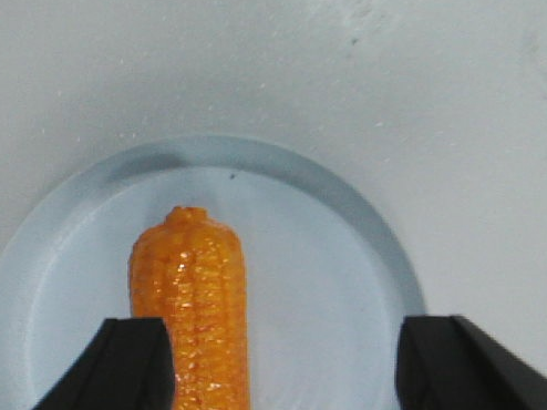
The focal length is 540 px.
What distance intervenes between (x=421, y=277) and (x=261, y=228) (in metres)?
0.073

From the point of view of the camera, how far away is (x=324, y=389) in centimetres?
23.6

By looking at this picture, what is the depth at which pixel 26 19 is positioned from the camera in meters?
0.228

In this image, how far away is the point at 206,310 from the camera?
196 millimetres

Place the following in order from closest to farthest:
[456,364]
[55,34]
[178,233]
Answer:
[456,364], [178,233], [55,34]

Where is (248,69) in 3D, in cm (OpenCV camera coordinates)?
(-1.1, -5.8, 23.2)

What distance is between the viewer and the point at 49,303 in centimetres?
22.9

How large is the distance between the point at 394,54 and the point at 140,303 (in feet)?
0.481

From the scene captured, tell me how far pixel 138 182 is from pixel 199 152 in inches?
1.12

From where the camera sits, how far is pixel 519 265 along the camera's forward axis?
0.240m

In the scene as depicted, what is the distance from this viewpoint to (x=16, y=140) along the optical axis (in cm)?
22.9

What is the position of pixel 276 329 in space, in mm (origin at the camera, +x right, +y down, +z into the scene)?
(1, 54, 234)

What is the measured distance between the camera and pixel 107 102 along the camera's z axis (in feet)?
0.757

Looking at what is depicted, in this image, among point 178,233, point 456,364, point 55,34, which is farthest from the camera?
point 55,34

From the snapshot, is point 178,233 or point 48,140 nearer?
point 178,233

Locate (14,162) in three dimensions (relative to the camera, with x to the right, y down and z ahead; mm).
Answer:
(-108, -18, 230)

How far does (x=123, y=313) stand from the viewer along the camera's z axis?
0.232 m

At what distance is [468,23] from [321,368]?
0.161m

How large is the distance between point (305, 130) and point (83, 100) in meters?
0.094

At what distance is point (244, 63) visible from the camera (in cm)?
23.2

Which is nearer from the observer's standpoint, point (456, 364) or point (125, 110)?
point (456, 364)

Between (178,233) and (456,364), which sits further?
(178,233)

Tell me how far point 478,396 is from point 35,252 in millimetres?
194
